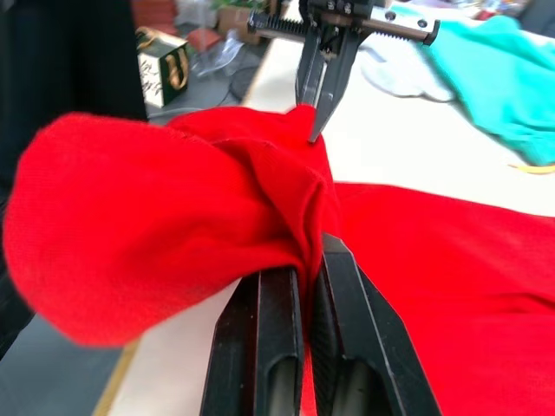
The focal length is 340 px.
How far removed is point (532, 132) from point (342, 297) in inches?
14.88

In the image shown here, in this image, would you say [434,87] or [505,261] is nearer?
[505,261]

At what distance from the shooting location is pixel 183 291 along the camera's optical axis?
2.69 inches

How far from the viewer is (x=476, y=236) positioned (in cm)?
23.5

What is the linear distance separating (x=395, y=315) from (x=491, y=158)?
0.333 metres

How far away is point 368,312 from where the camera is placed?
6.3 cm

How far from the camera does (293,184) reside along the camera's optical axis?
0.079 m

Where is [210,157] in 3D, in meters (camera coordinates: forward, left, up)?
(0.089, 0.018, 0.013)

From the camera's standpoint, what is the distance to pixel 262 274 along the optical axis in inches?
2.62

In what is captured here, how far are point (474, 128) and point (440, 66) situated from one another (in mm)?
93

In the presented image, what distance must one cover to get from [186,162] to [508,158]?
35.8 cm

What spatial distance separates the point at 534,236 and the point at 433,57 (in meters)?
0.266

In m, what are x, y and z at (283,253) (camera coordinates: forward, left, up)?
(0.071, -0.001, -0.010)

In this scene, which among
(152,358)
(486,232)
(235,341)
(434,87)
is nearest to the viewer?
(235,341)

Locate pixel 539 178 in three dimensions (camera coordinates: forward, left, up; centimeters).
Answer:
(32.2, -24.9, 2.6)

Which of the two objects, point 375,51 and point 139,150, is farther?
point 375,51

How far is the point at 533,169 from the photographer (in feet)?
1.067

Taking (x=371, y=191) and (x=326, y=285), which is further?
(x=371, y=191)

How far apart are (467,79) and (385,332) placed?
0.420m

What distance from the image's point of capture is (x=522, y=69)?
42.4 cm

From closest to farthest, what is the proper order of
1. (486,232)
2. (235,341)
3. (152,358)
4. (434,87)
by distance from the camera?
(235,341) → (152,358) → (486,232) → (434,87)

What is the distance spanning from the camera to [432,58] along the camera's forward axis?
42.1cm

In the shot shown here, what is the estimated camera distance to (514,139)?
0.340m
